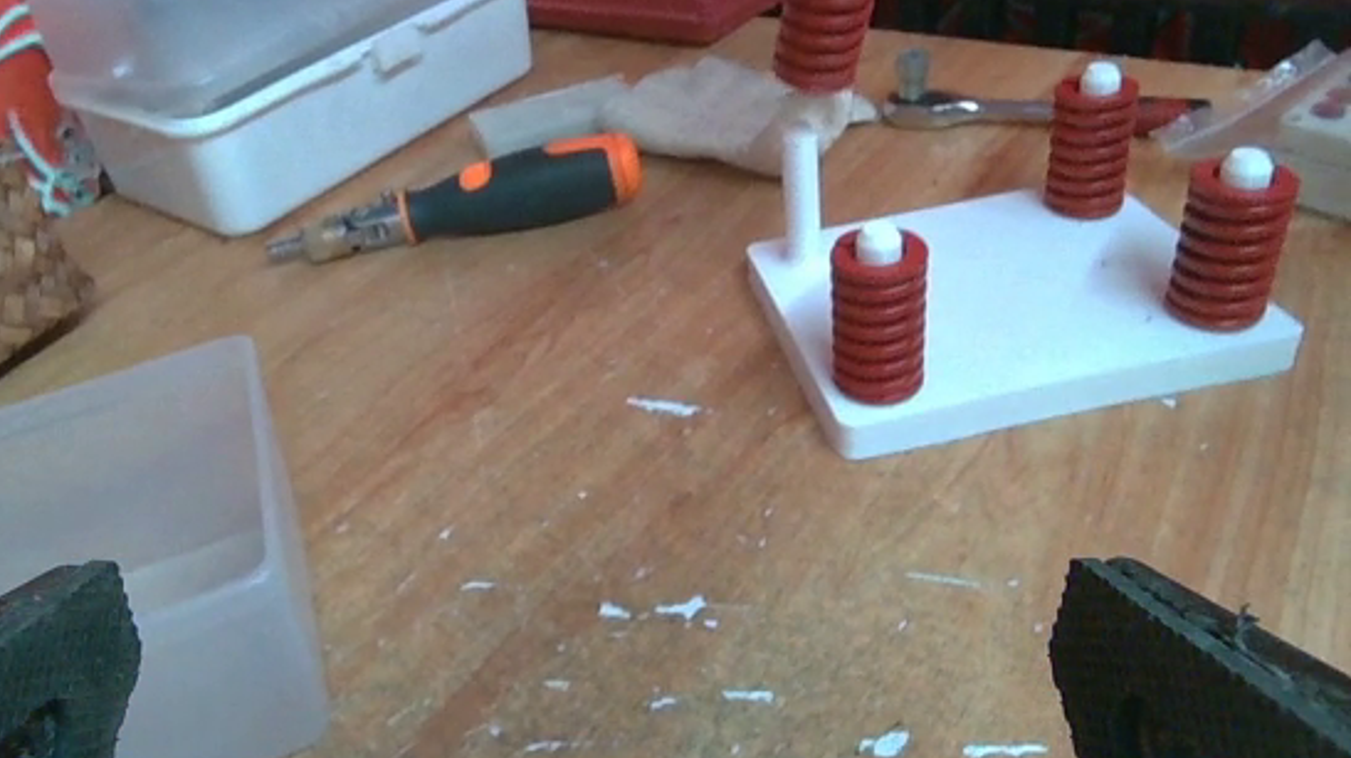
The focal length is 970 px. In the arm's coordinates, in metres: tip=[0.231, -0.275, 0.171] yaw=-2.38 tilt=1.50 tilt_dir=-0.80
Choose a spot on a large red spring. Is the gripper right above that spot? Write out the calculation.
Large red spring: pixel (828, 11)
Spot straight below the gripper: below the picture
Gap right in the picture ≈ 0.075 m
Gap up in the picture ≈ 0.247 m
Picture right, in the arm's axes = (cos(yaw), sin(yaw)) = (cos(-2.38), sin(-2.38)) = (-0.724, -0.690)
Picture up, in the arm's axes = (-sin(yaw), cos(yaw)) = (0.690, -0.724)
Move = gap right * picture right + gap up * picture up = 0.075 * (-0.724, -0.690) + 0.247 * (0.690, -0.724) = (0.116, -0.231) m
Target = tip + move = (0.231, -0.275) + (0.116, -0.231) = (0.347, -0.506) m
Distance to move = sqrt(0.116^2 + (-0.231)^2) = 0.258 m
Lined up (within 0.02 m)? 0.258 >= 0.02, so no
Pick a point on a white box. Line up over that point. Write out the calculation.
White box: pixel (235, 169)
Spot straight below the gripper: below the picture
Gap right in the picture ≈ -0.199 m
Gap up in the picture ≈ 0.384 m
Picture right, in the arm's axes = (cos(yaw), sin(yaw)) = (cos(-2.38), sin(-2.38)) = (-0.724, -0.690)
Picture up, in the arm's axes = (-sin(yaw), cos(yaw)) = (0.690, -0.724)
Move = gap right * picture right + gap up * picture up = -0.199 * (-0.724, -0.690) + 0.384 * (0.690, -0.724) = (0.409, -0.141) m
Target = tip + move = (0.231, -0.275) + (0.409, -0.141) = (0.640, -0.416) m
Distance to move = sqrt(0.409^2 + (-0.141)^2) = 0.433 m
Already lined up (within 0.02 m)? 0.433 >= 0.02, so no
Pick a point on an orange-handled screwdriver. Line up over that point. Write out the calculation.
Orange-handled screwdriver: pixel (564, 181)
Spot straight below the gripper: below the picture
Gap right in the picture ≈ -0.031 m
Gap up in the picture ≈ 0.353 m
Picture right, in the arm's axes = (cos(yaw), sin(yaw)) = (cos(-2.38), sin(-2.38)) = (-0.724, -0.690)
Picture up, in the arm's axes = (-sin(yaw), cos(yaw)) = (0.690, -0.724)
Move = gap right * picture right + gap up * picture up = -0.031 * (-0.724, -0.690) + 0.353 * (0.690, -0.724) = (0.266, -0.234) m
Target = tip + move = (0.231, -0.275) + (0.266, -0.234) = (0.497, -0.509) m
Distance to move = sqrt(0.266^2 + (-0.234)^2) = 0.354 m
Already lined up (within 0.02 m)? 0.354 >= 0.02, so no
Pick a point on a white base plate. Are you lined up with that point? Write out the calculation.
White base plate: pixel (1048, 324)
Spot straight below the gripper: below the picture
Gap right in the picture ≈ 0.141 m
Gap up in the picture ≈ 0.218 m
Picture right, in the arm's axes = (cos(yaw), sin(yaw)) = (cos(-2.38), sin(-2.38)) = (-0.724, -0.690)
Picture up, in the arm's axes = (-sin(yaw), cos(yaw)) = (0.690, -0.724)
Move = gap right * picture right + gap up * picture up = 0.141 * (-0.724, -0.690) + 0.218 * (0.690, -0.724) = (0.048, -0.255) m
Target = tip + move = (0.231, -0.275) + (0.048, -0.255) = (0.279, -0.530) m
Distance to move = sqrt(0.048^2 + (-0.255)^2) = 0.259 m
Lined up (within 0.02 m)? 0.259 >= 0.02, so no
